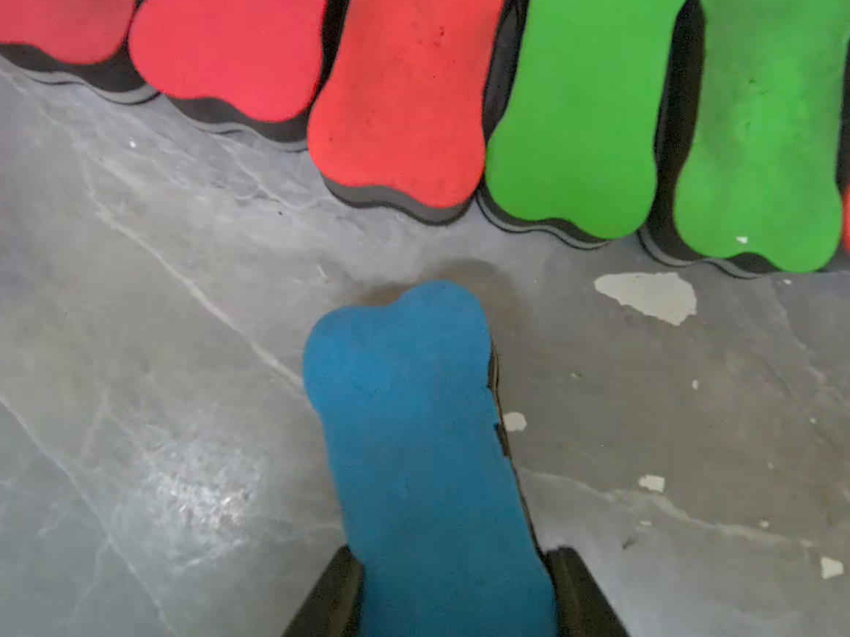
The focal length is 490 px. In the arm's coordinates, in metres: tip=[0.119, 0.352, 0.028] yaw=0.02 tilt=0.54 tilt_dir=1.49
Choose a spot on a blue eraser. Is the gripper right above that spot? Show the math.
Blue eraser: pixel (416, 426)
Spot straight below the gripper: (451, 574)
Error right in the image ≈ -0.006 m
Error up in the image ≈ 0.027 m
Image right, in the arm's axes = (cos(yaw), sin(yaw)) = (cos(0.02), sin(0.02)) = (1.000, 0.020)
Image up, in the arm's axes = (-sin(yaw), cos(yaw)) = (-0.020, 1.000)
Move = error right · image right + error up · image up = -0.006 · (1.000, 0.020) + 0.027 · (-0.020, 1.000) = (-0.007, 0.027) m
Target = tip + move = (0.119, 0.352) + (-0.007, 0.027) = (0.112, 0.379) m
Distance to move = √((-0.007)² + 0.027²) = 0.028 m
Lined up (within 0.02 m)? 0.028 ≥ 0.02, so no
